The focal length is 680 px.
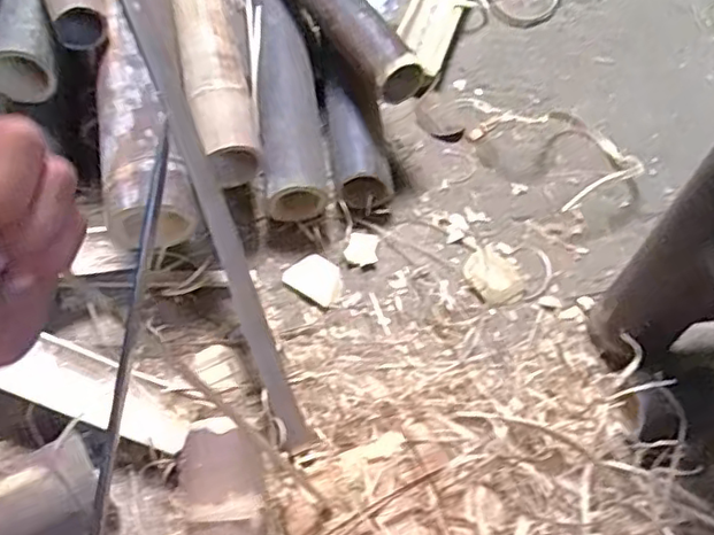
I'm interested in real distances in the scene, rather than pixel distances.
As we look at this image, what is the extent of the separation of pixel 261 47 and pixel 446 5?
0.260 metres

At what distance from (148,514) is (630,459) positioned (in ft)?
1.359

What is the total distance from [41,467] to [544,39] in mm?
753

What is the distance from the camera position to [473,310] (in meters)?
0.686

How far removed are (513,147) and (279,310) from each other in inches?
13.01

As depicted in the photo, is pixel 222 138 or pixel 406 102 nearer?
pixel 222 138

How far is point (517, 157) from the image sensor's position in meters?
0.786

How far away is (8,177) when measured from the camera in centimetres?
24.6

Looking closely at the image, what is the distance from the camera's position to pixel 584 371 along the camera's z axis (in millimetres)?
663

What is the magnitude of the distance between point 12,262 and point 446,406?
1.439 feet

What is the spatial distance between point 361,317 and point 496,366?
13.7 centimetres

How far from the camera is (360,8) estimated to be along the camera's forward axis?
2.304ft

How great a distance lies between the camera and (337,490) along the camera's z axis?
0.560m

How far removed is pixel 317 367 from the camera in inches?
25.80

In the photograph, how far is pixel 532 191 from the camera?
0.767m

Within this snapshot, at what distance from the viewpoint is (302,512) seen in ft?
1.804

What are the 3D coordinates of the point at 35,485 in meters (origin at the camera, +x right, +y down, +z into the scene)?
(-0.257, 0.174, 0.530)

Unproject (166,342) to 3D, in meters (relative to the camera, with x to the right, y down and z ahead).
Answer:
(-0.186, 0.073, 0.653)

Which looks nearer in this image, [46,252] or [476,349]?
[46,252]

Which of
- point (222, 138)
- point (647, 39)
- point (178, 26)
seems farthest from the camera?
point (647, 39)

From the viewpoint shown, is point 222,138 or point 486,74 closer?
point 222,138

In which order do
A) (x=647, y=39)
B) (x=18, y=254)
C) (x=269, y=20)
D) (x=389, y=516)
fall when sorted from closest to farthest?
(x=18, y=254)
(x=389, y=516)
(x=269, y=20)
(x=647, y=39)

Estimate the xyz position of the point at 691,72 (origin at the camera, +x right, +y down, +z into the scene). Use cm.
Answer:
(40.0, -23.3, 85.2)
